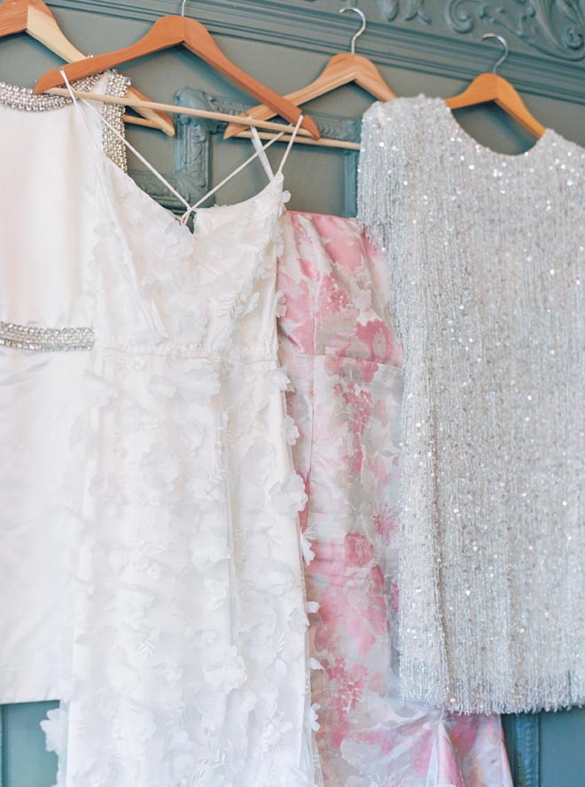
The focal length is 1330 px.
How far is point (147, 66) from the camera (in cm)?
208.6
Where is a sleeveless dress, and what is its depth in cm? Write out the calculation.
Pixel: (184, 510)
Edge pixels: (162, 208), (189, 785)
Apparent size = sqrt((189 - 162)^2 + (785 - 208)^2) = 578 px
True size ≈ 83.1 cm
Depth = focal length * true size / apparent size = 1330 * 83.1 / 578 = 191.2 cm
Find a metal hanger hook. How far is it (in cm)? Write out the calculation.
Pixel: (361, 28)
Edge pixels: (354, 5), (354, 53)
Apparent size = 53 - 5 = 48 px
True size ≈ 8.0 cm
Depth = focal length * true size / apparent size = 1330 * 8.0 / 48 = 221.7 cm
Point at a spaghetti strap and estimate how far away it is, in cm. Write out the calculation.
Pixel: (121, 138)
Edge pixels: (59, 73), (187, 206)
Apparent size = sqrt((187 - 59)^2 + (206 - 73)^2) = 185 px
True size ≈ 27.9 cm
Depth = focal length * true size / apparent size = 1330 * 27.9 / 185 = 200.6 cm
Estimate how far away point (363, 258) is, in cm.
211.9
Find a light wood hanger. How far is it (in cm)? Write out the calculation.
Pixel: (331, 81)
Edge pixels: (223, 134), (370, 61)
Apparent size = sqrt((370 - 223)^2 + (134 - 61)^2) = 164 px
True size ≈ 26.8 cm
Depth = focal length * true size / apparent size = 1330 * 26.8 / 164 = 217.3 cm
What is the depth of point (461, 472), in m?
2.095
